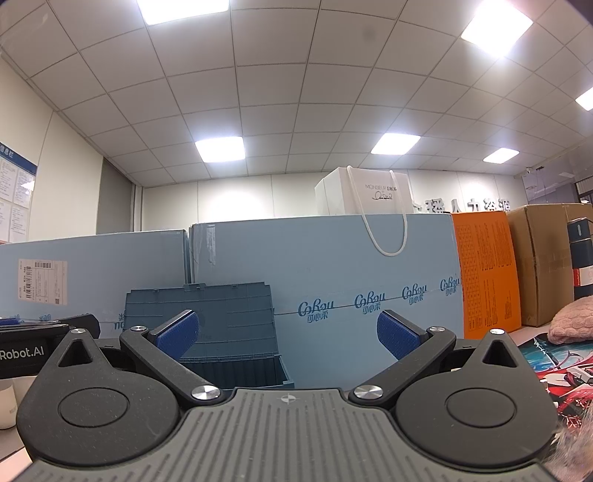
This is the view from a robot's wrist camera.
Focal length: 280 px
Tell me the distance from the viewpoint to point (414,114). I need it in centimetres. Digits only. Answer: 266.7
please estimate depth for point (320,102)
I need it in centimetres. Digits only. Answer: 248.8
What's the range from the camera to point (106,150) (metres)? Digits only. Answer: 2.705
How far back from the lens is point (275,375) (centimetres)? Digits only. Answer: 30.3
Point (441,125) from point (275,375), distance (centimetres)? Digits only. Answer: 363.6
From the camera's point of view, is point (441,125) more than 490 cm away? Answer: No
